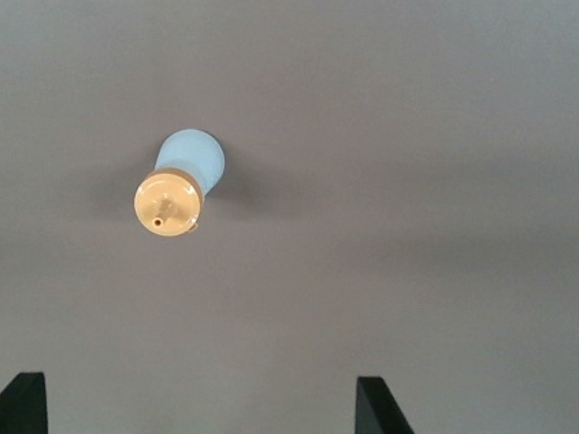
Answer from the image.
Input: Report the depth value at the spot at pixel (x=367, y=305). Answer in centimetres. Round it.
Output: About 63 centimetres
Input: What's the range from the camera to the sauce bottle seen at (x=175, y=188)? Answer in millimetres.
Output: About 408 millimetres
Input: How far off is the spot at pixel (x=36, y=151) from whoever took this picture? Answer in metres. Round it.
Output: About 0.55 metres
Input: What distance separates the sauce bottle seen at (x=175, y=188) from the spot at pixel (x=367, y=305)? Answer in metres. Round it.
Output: About 0.31 metres
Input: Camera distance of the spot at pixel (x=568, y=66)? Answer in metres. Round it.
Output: About 0.55 metres
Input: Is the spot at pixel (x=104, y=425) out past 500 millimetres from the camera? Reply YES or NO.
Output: YES
